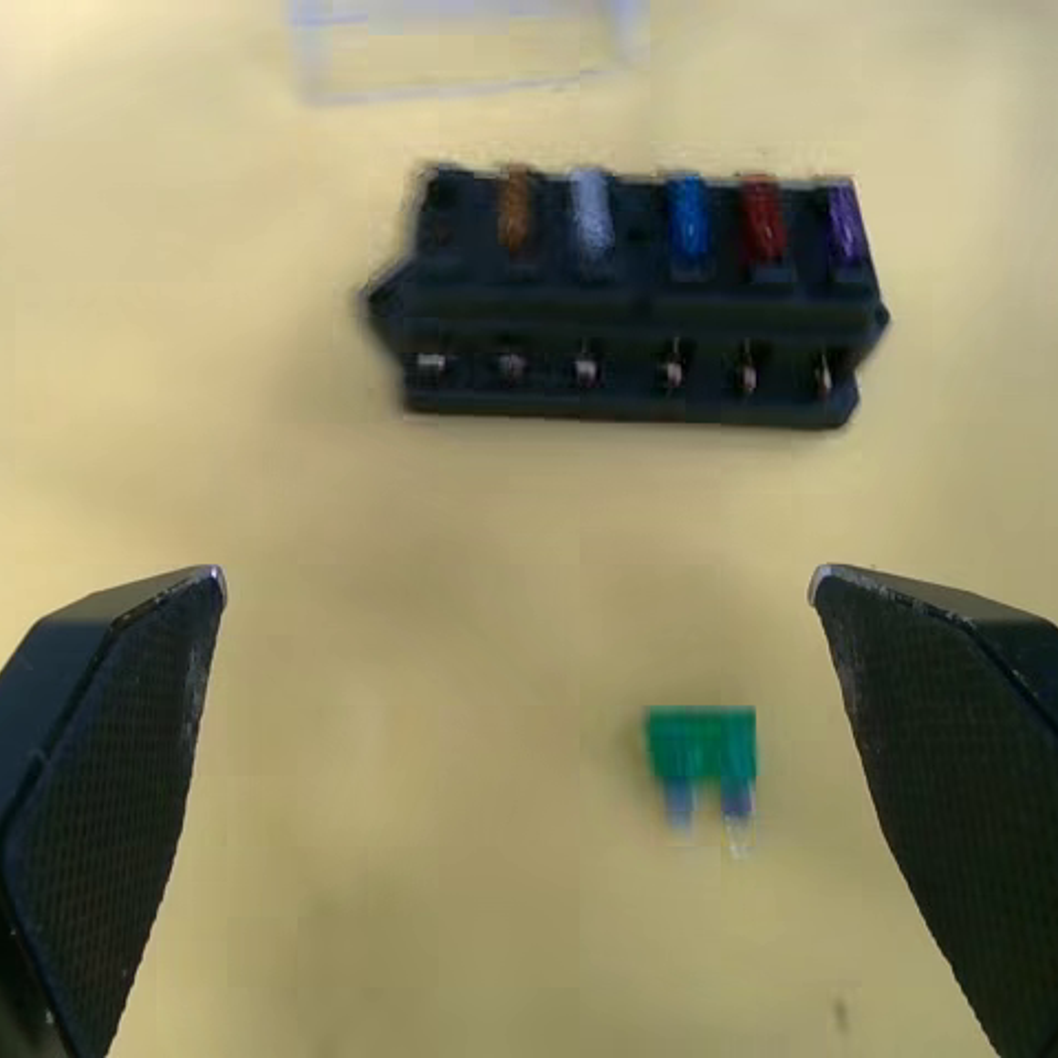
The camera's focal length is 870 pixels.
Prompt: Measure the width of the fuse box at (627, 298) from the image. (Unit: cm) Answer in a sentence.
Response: Side to side, the width of the fuse box at (627, 298) is about 4.8 centimetres.

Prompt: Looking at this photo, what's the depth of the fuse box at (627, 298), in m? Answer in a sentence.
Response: The range from the camera to the fuse box at (627, 298) is 0.160 metres.

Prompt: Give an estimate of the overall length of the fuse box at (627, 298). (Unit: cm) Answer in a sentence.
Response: The real-world length of the fuse box at (627, 298) comes to approximately 10.3 centimetres.

